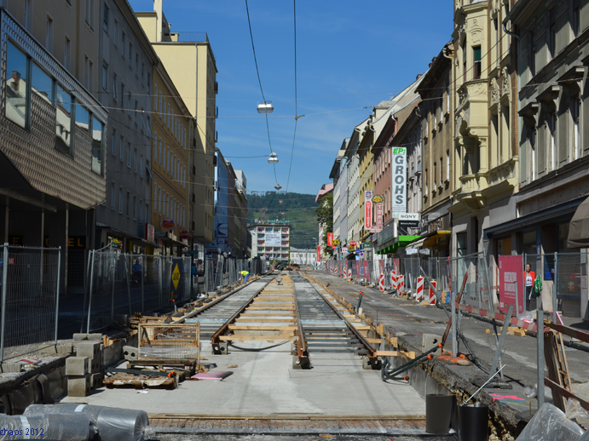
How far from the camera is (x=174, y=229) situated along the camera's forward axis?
5962 centimetres

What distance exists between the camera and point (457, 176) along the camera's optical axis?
3499 centimetres

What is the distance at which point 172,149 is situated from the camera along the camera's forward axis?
5913 centimetres

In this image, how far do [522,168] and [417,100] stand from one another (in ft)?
123

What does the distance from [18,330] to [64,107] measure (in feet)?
49.1

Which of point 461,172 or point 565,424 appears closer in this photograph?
point 565,424

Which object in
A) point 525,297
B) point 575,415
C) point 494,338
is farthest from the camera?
point 525,297

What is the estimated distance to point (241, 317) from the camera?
23.5 m

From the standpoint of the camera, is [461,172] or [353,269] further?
[353,269]

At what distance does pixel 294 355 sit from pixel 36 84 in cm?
1201

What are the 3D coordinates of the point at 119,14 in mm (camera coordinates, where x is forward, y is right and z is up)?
(39214, -10002, 11782)

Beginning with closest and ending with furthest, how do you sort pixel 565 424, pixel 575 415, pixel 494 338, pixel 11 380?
pixel 565 424
pixel 575 415
pixel 11 380
pixel 494 338

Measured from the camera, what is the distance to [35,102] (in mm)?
20481

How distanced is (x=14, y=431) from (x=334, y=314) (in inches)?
730

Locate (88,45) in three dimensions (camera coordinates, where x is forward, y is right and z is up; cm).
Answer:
(3043, -917, 779)

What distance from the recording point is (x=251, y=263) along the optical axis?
7664 cm

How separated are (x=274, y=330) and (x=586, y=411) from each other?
12006 millimetres

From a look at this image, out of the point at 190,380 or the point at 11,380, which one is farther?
the point at 190,380

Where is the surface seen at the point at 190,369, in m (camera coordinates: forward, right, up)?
(12.60, -1.91, -2.73)

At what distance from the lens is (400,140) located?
57.9 metres

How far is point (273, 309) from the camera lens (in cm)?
2757

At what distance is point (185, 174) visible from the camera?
67.4m

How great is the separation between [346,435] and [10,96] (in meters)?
14.3
